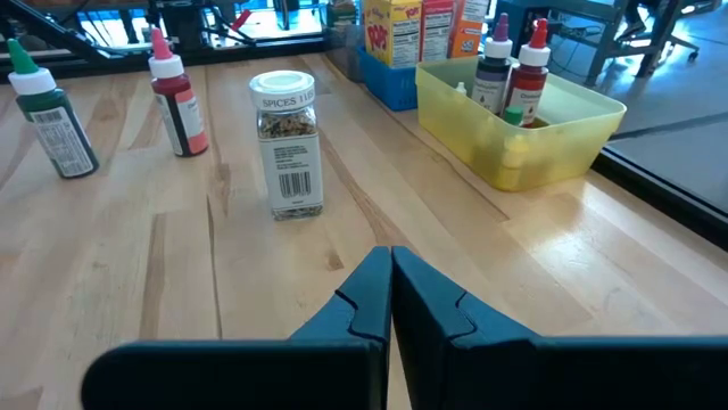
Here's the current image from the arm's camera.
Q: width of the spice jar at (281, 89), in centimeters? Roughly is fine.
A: Around 4 centimeters.
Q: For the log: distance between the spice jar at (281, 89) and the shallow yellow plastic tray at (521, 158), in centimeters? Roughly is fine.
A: Around 20 centimeters.
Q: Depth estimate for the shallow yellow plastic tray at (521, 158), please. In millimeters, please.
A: Around 309 millimeters.
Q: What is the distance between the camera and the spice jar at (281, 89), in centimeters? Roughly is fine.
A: Around 24 centimeters.
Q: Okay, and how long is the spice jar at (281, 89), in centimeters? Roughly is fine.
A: Around 11 centimeters.
